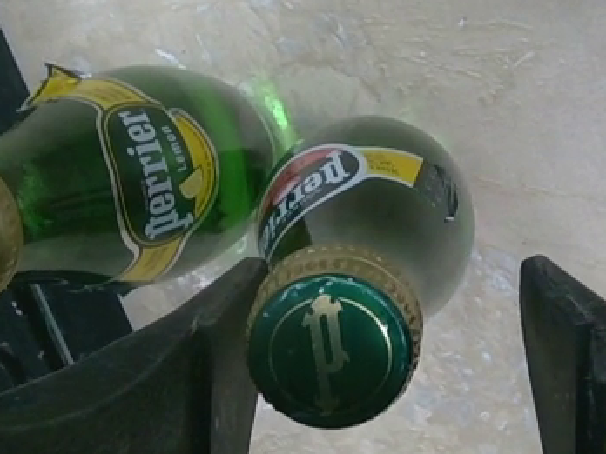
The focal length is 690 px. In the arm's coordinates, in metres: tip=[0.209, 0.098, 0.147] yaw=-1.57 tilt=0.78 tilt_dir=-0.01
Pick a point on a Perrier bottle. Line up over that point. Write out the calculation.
Perrier bottle: pixel (131, 171)
Spot straight below the gripper: (394, 269)
Gap right in the image: about -0.060 m
Gap up in the image: about 0.021 m
Image right, in the arm's axes = (cos(yaw), sin(yaw)) = (cos(-1.57), sin(-1.57)) = (0.001, -1.000)
Image up, in the arm's axes = (-sin(yaw), cos(yaw)) = (1.000, 0.001)
Move = gap right * image right + gap up * image up = -0.060 * (0.001, -1.000) + 0.021 * (1.000, 0.001) = (0.021, 0.060) m
Target = tip + move = (0.209, 0.098) + (0.021, 0.060) = (0.230, 0.158) m
Length of the move = sqrt(0.021^2 + 0.060^2) = 0.064 m
Lined up already (within 0.02 m)? 0.064 >= 0.02, so no
